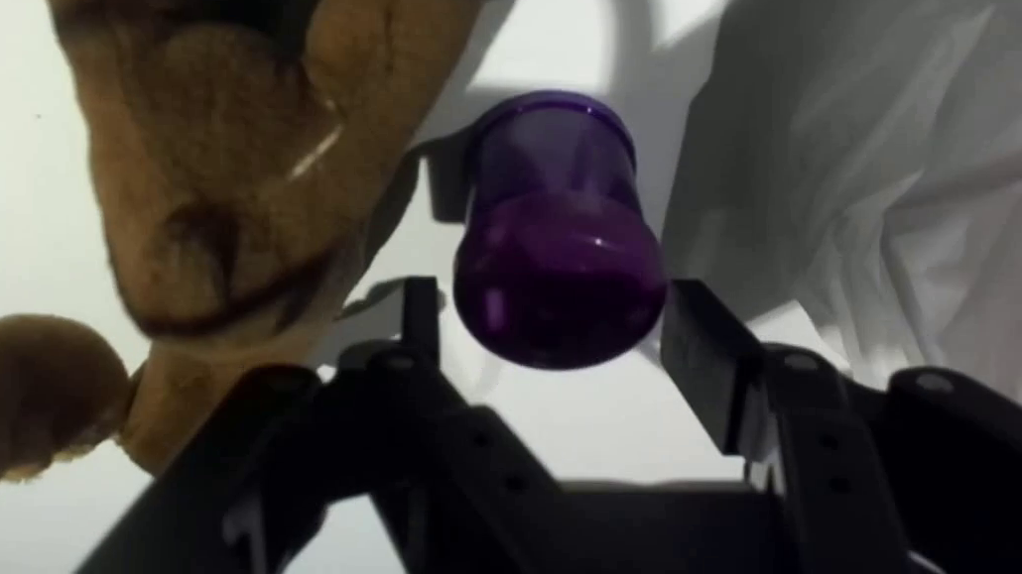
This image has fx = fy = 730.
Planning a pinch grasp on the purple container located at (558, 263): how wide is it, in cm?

The purple container located at (558, 263): about 4.0 cm.

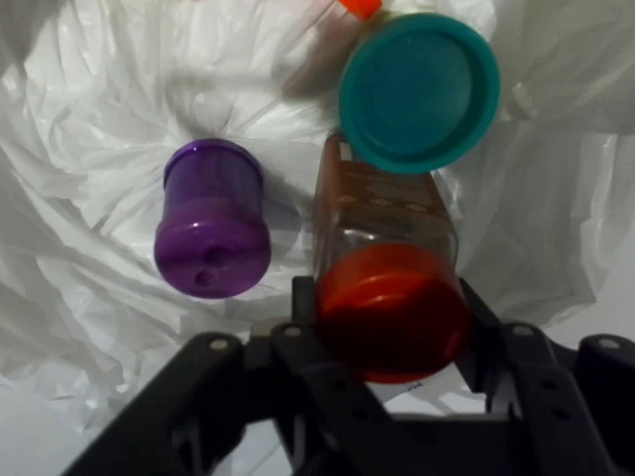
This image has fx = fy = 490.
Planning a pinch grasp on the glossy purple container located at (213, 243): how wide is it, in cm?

The glossy purple container located at (213, 243): about 3.8 cm.

